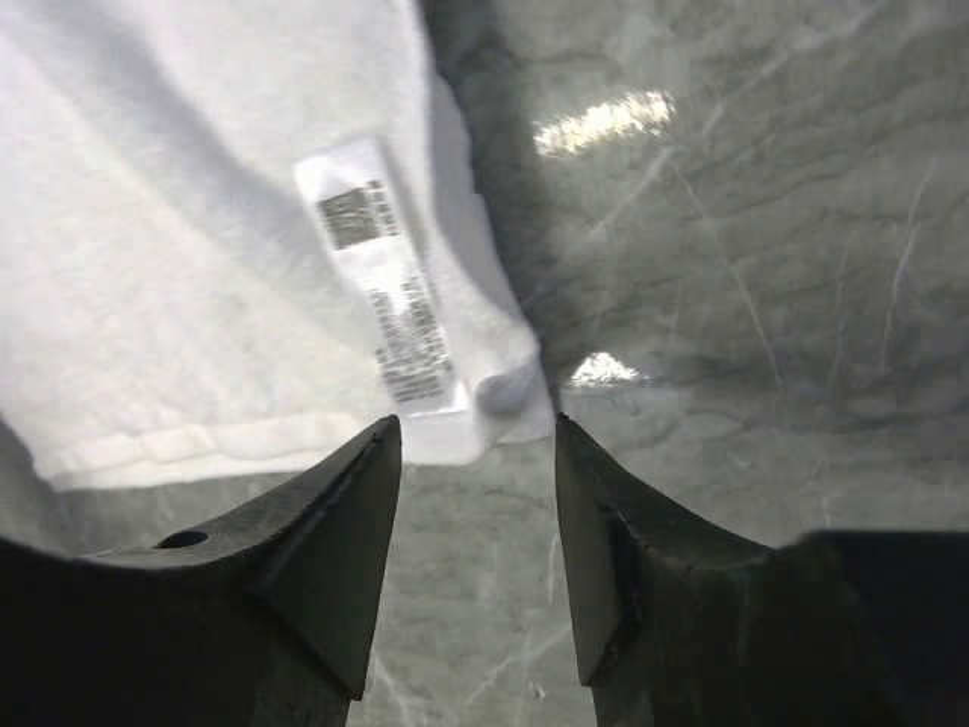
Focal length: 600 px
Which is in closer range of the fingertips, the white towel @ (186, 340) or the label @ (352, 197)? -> label
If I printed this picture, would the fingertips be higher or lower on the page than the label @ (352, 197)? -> lower
